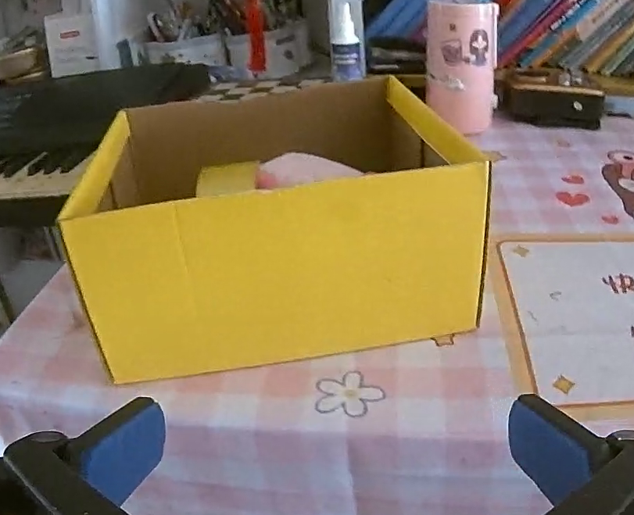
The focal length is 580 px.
camera to pixel (277,312) distance pls
Answer in centimeters. Roughly is fine. -> around 33 centimeters
Need the closer of the pink checked tablecloth at (258,473) and the pink cylinder at (461,64) to the camera. -> the pink checked tablecloth
Pixel (416,153) — depth in centimeters? Roughly is fine. -> around 43 centimeters
What depth does the camera see the yellow box at (280,262) at in centimeters? Roughly is fine. -> around 32 centimeters
Which has more distance from the camera: the small spray bottle at (347,44) or the yellow tape roll at (227,178)? -> the small spray bottle
Please tell me the depth of pixel (19,422) as seen from the camera. Answer in centimeters. Roughly is fine. -> around 35 centimeters
Need the farther of pixel (509,177) and pixel (248,492) from the camera. -> pixel (509,177)
does the camera sit more than 40 centimeters from pixel (332,323) -> no
